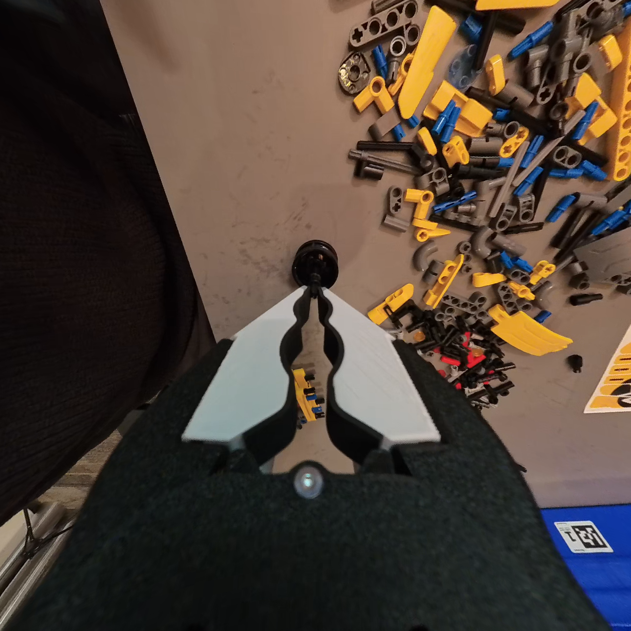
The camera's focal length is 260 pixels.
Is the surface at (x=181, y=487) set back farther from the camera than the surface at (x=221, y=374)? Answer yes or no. No.
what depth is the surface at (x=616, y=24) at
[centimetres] Approximately 11.4 cm.
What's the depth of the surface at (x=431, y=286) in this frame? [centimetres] Approximately 19.3 cm.
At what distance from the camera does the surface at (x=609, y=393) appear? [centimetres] Approximately 23.6 cm.
